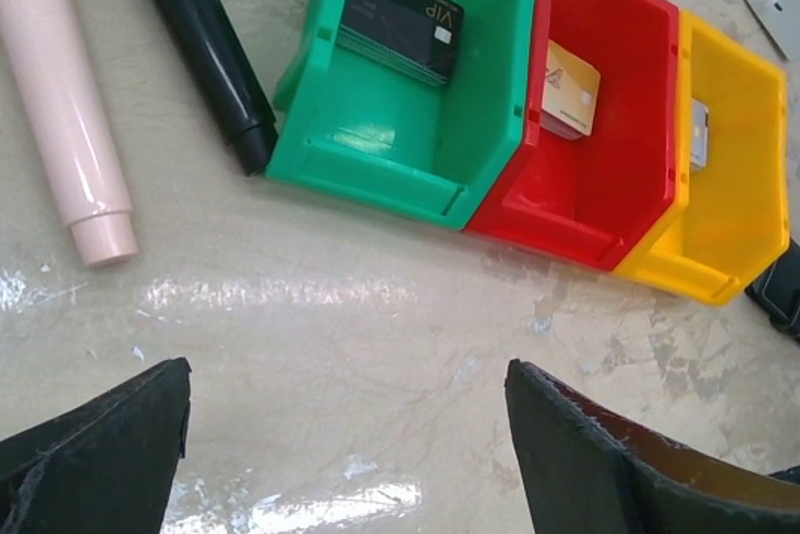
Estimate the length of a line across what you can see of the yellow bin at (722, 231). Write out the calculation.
Real size ≈ 18.3 cm
Edge pixels: (691, 297), (753, 54)
Apparent size = √((753 - 691)² + (297 - 54)²) = 251 px
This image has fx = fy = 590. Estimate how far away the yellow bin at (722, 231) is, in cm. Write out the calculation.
Depth = focal length × real size / apparent size = 590 × 18.3 / 251 = 43.0 cm
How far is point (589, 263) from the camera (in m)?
0.388
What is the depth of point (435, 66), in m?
0.363
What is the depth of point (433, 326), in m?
0.364
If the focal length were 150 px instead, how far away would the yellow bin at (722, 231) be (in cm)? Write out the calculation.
Depth = focal length × real size / apparent size = 150 × 18.3 / 251 = 10.9 cm
